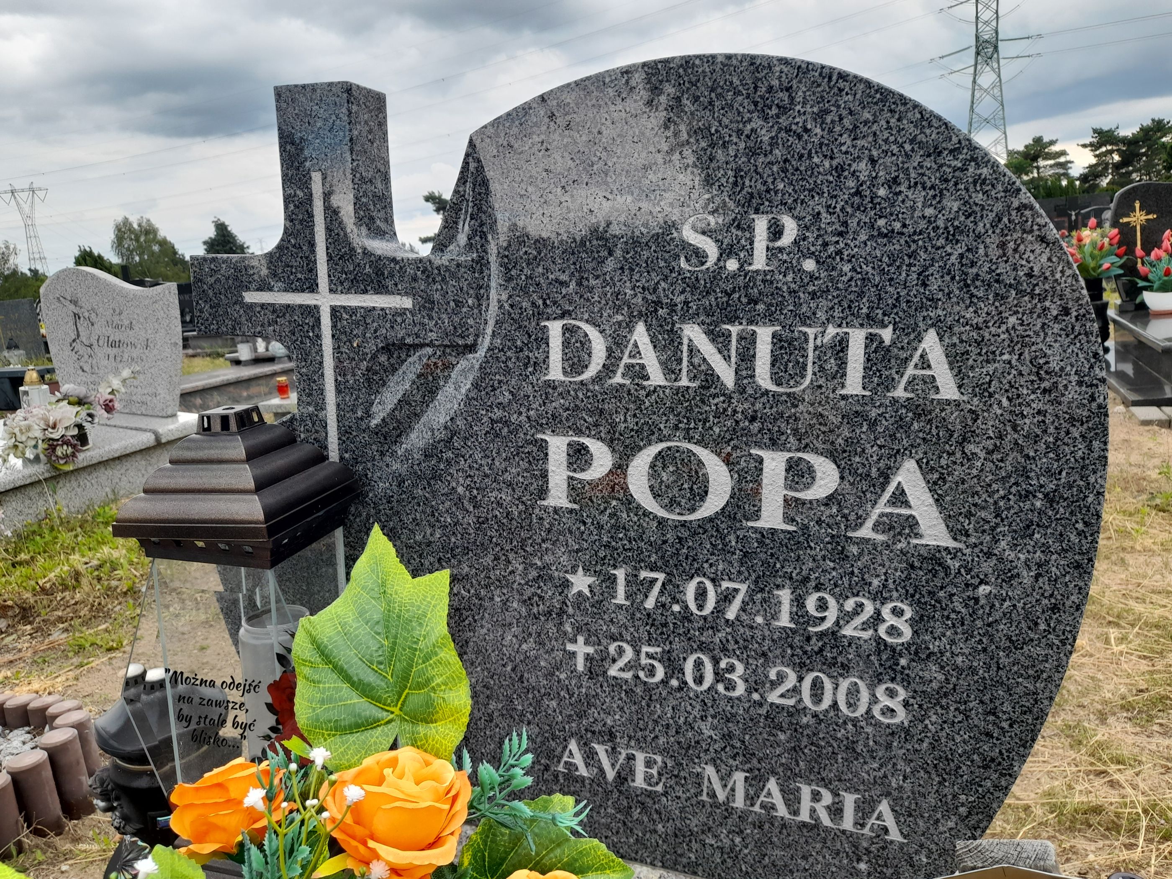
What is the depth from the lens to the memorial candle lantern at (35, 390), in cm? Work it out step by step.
Opposite edges: (30, 366), (30, 407)
Physical size across the view ≈ 17.9 cm
Apparent size = 407 − 366 = 41 px
Focal length ≈ 850 px
Depth = focal length × physical size ÷ apparent size = 850 × 17.9 ÷ 41 = 371.1 cm
